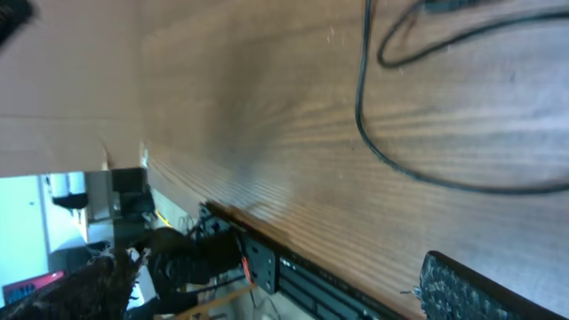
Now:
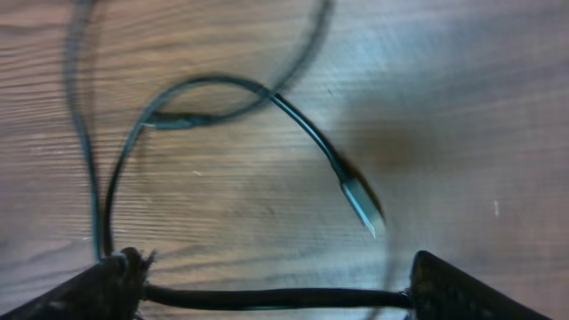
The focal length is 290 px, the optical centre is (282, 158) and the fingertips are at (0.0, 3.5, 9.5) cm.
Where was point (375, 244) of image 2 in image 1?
out of view
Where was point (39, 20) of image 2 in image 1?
out of view
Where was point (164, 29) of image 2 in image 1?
out of view
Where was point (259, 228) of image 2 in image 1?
[495, 92]
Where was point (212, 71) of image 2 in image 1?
out of view
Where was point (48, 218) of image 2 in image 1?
[322, 87]
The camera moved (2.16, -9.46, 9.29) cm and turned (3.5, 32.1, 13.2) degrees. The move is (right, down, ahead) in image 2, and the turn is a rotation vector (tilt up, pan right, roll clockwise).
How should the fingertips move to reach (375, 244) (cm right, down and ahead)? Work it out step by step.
Match in image 1: out of view, so can't triangulate
Depth by eye ≈ 15.3 cm
Right of the camera = (x − centre x) × depth ÷ focal length = (375 − 282) × 15.3 ÷ 290 = 4.9 cm
Down from the camera = (y − centre y) × depth ÷ focal length = (244 − 158) × 15.3 ÷ 290 = 4.5 cm
From the fingertips = (right, down, depth) − fingertips = (4.9, 4.5, 15.3) − (0.0, 3.5, 9.5) = (4.9, 1.0, 5.8) cm
Is that point where the fingertips would close? no
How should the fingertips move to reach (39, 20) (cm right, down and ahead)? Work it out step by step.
Match in image 1: out of view, so can't triangulate
Depth by eye ≈ 18.9 cm
Right of the camera ≈ -16.0 cm
Down from the camera ≈ -9.1 cm
From the fingertips = (right, down, depth) − fingertips = (-16.0, -9.1, 18.9) − (0.0, 3.5, 9.5) = (-16.0, -12.6, 9.4) cm
Is that point where the fingertips would close? no
